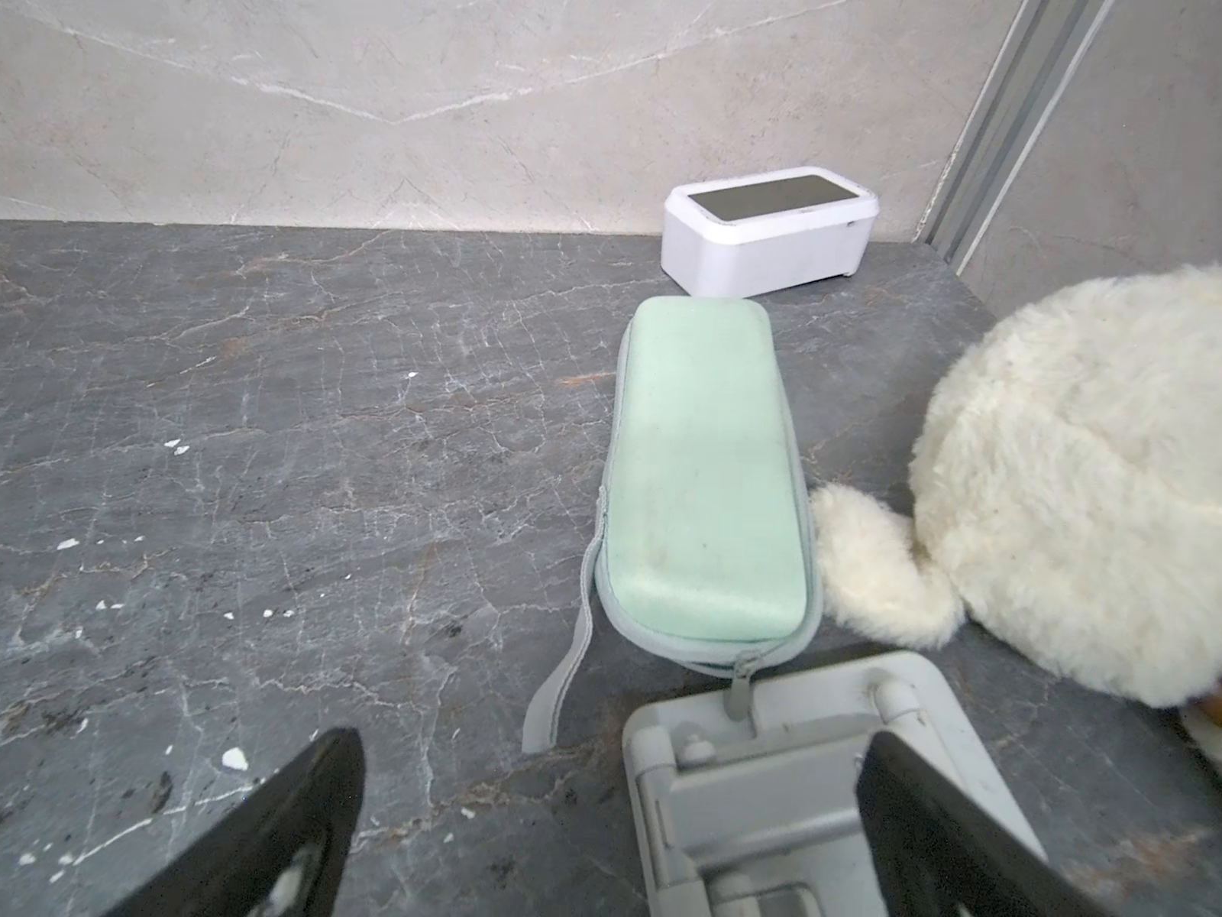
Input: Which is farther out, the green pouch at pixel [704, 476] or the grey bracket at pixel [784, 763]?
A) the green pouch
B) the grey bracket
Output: A) the green pouch
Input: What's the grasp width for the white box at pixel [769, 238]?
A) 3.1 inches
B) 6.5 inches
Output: A) 3.1 inches
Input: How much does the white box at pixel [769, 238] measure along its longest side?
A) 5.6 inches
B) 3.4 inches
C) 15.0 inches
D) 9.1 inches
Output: A) 5.6 inches
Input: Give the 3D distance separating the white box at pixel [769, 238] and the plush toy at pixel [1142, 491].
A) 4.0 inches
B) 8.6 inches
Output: B) 8.6 inches
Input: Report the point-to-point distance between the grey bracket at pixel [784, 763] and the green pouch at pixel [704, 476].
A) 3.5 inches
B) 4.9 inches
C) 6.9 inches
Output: A) 3.5 inches
